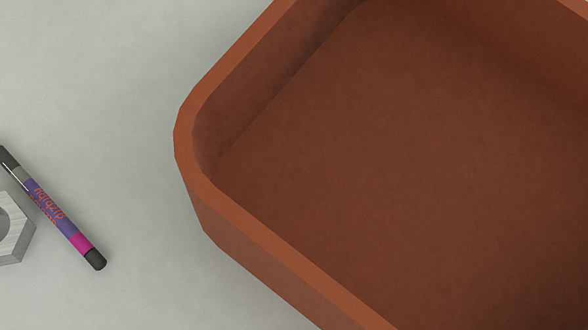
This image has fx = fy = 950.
**Please compute the straight-line distance between the surface at x=422, y=93 and the surface at x=310, y=159. Give it in inches.**
about 2.7 inches

**Please compute the straight-line distance between the surface at x=482, y=196 and the surface at x=423, y=284. Give it in inches.**
about 2.1 inches

**Please compute the straight-line distance between the surface at x=275, y=54 and the surface at x=281, y=275. Give it in inches.**
about 4.2 inches

**Give the depth of the surface at x=275, y=54 relative to the camera. Give it in inches.**
about 17.6 inches

**How much distance separates the camera from the surface at x=310, y=159, in inches?**
about 18.8 inches

